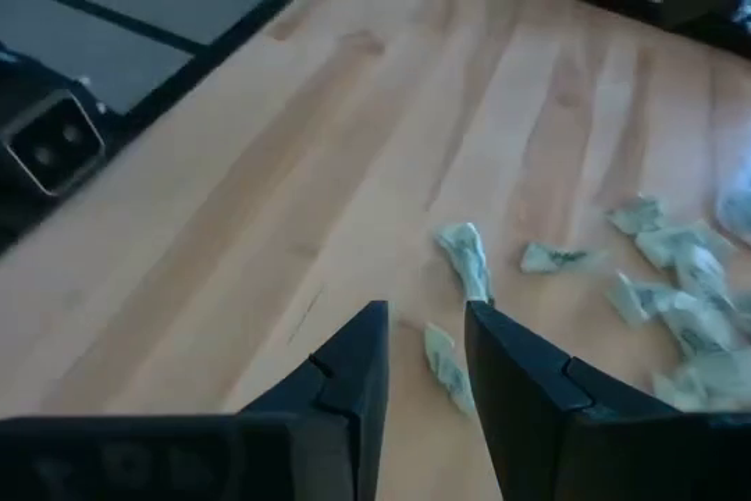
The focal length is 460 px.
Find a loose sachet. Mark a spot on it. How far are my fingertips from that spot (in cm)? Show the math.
Where the fingertips would meet: pixel (436, 325), depth ≈ 10.9 cm
Loose sachet: pixel (445, 369), depth ≈ 22.1 cm
Ahead = object depth − fingertip depth = 22.1 − 10.9 = 11.2 cm
Right of the fingertips ≈ 1.5 cm
Down from the fingertips ≈ 4.1 cm
Distance = √(ahead² + right² + down²) = √(11.2² + 1.5² + 4.1²) = 12.0 cm
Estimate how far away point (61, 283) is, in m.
0.22
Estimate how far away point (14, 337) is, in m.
0.21
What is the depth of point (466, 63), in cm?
37.7
